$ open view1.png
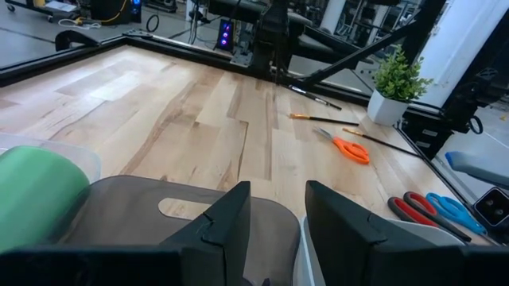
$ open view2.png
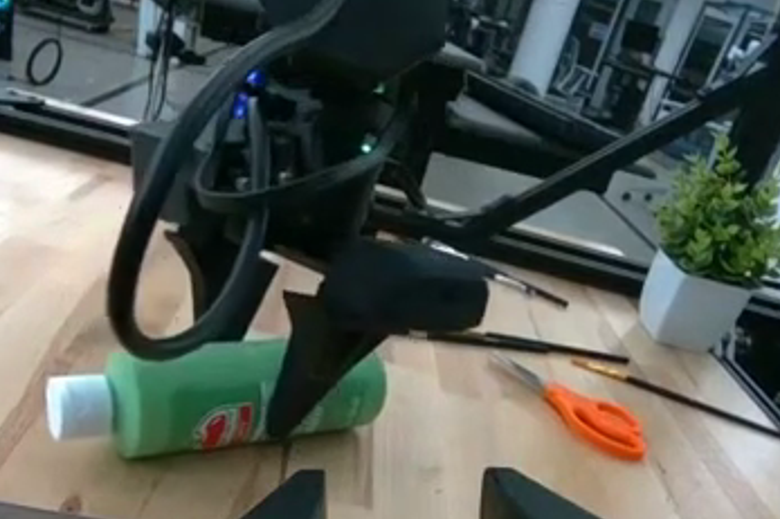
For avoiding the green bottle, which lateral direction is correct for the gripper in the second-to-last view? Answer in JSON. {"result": "right"}
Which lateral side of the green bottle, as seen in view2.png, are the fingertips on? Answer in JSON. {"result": "right"}
